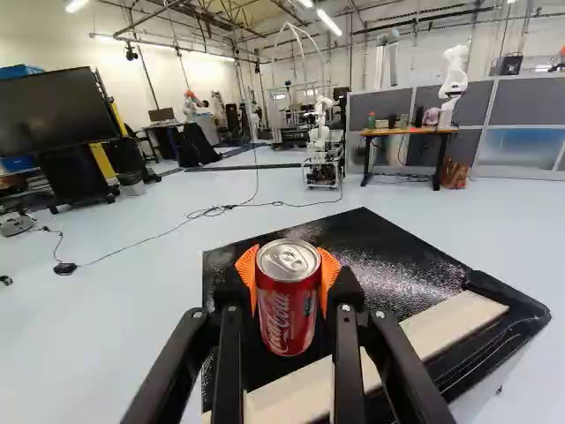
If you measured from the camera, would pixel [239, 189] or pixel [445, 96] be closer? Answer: Pixel [445, 96].
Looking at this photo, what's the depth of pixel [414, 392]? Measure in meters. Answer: Roughly 0.08 meters.
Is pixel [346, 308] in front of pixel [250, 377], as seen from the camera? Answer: Yes.
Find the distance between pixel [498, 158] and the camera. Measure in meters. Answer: Roughly 2.76 meters.
